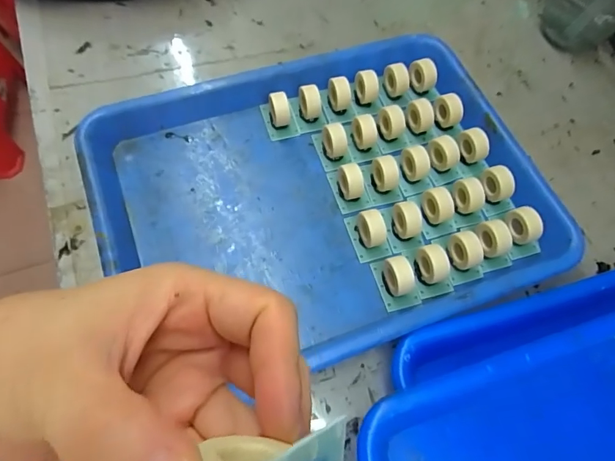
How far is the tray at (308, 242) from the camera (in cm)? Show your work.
Edge pixels: (100, 265), (531, 159)
Real span ≈ 34.6 cm
Span in the image = √((531 − 100)² + (265 − 159)²) = 444 px
Focal length ≈ 430 px
Depth = focal length × real span ÷ span in the image = 430 × 34.6 ÷ 444 = 33.5 cm
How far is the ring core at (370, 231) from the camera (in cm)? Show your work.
Edge pixels: (371, 209), (371, 248)
Real span ≈ 2.9 cm
Span in the image = 248 − 209 = 39 px
Depth = focal length × real span ÷ span in the image = 430 × 2.9 ÷ 39 = 32.0 cm
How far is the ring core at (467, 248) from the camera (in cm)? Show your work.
Edge pixels: (465, 230), (465, 270)
Real span ≈ 3.0 cm
Span in the image = 270 − 230 = 40 px
Depth = focal length × real span ÷ span in the image = 430 × 3.0 ÷ 40 = 32.2 cm
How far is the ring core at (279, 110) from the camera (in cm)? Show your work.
Edge pixels: (277, 91), (282, 128)
Real span ≈ 3.1 cm
Span in the image = √((282 − 277)² + (128 − 91)²) = 37 px
Depth = focal length × real span ÷ span in the image = 430 × 3.1 ÷ 37 = 36.0 cm
